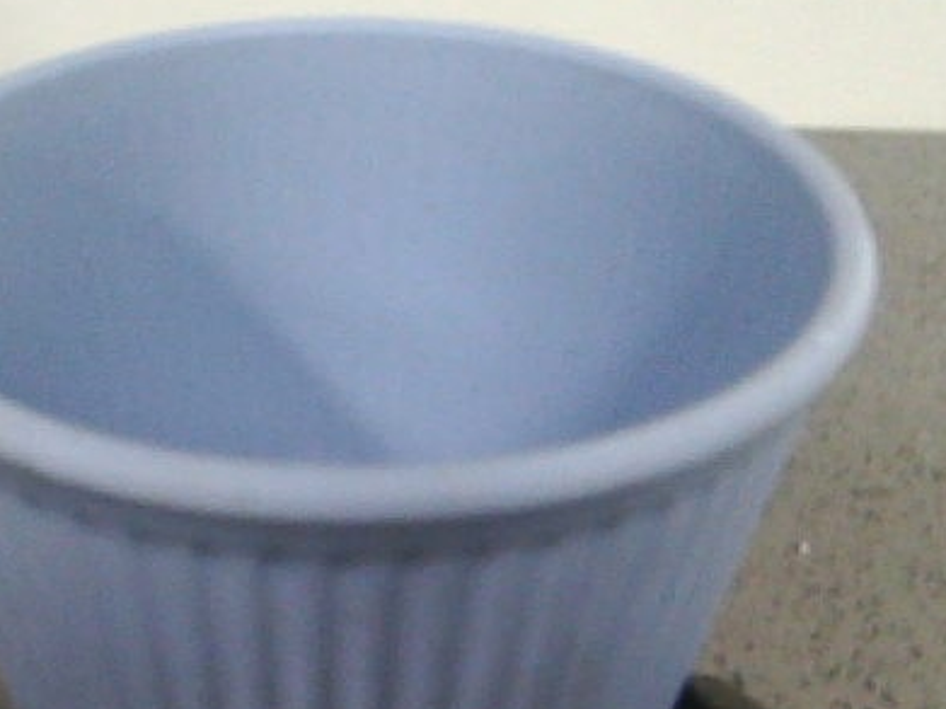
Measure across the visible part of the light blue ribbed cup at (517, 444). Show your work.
Physical span ≈ 7.3 cm
Opposite edges: (1, 672), (871, 288)
Span in pixels = √((871 - 1)² + (672 - 288)²) = 951 px
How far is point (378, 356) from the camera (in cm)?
13.4
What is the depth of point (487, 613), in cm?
7.4
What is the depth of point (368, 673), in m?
0.08
